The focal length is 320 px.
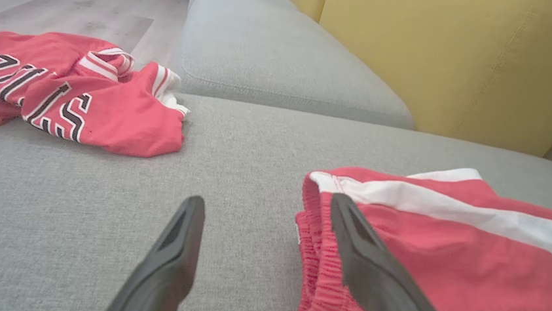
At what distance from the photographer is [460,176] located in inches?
11.32

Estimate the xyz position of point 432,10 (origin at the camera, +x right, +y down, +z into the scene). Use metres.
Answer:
(0.390, -0.360, 0.823)

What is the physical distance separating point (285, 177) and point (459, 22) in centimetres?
66.1

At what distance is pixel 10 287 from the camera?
16.7 cm

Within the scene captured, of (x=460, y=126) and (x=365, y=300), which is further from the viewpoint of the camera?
(x=460, y=126)

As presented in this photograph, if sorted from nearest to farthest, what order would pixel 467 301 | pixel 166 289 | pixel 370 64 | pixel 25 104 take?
pixel 166 289
pixel 467 301
pixel 25 104
pixel 370 64

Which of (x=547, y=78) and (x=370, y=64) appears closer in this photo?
(x=547, y=78)

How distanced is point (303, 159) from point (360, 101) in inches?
16.07

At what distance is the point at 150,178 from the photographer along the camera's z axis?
266 millimetres

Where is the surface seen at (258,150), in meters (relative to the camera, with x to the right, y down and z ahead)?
(-0.019, -0.005, 0.342)

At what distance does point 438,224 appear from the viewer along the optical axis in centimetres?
20.8

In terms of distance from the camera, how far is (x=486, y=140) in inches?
28.31

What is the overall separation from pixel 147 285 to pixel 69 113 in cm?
27.3

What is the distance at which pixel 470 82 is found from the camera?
68.4cm

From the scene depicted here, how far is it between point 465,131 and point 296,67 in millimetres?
395

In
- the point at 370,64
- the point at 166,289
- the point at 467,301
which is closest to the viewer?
the point at 166,289

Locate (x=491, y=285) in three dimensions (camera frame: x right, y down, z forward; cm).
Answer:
(14.3, 8.6, 20.7)

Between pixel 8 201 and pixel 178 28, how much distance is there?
2213 millimetres

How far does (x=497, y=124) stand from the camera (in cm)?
69.7

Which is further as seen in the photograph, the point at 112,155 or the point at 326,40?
the point at 326,40

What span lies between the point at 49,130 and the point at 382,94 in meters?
0.679

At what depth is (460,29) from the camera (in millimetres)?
724

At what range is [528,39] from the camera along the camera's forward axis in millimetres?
613
